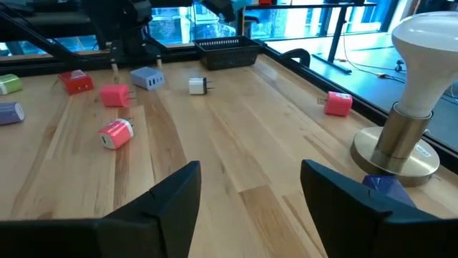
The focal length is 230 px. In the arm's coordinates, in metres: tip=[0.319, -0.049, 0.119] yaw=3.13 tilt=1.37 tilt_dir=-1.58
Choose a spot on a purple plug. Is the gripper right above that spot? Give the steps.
Purple plug: at (11, 112)
Going straight down, the gripper lands: below the picture
Offset right in the picture ≈ -0.357 m
Offset up in the picture ≈ 0.235 m
Picture right, in the arm's axes = (cos(yaw), sin(yaw)) = (cos(3.13), sin(3.13)) = (-1.000, 0.012)
Picture up, in the arm's axes = (-sin(yaw), cos(yaw)) = (-0.012, -1.000)
Move = offset right · picture right + offset up · picture up = -0.357 · (-1.000, 0.012) + 0.235 · (-0.012, -1.000) = (0.354, -0.239) m
Target = tip + move = (0.319, -0.049) + (0.354, -0.239) = (0.673, -0.288) m
Length of the move = √(0.354² + (-0.239)²) = 0.427 m
Lined up (within 0.02 m)? 0.427 ≥ 0.02, so no
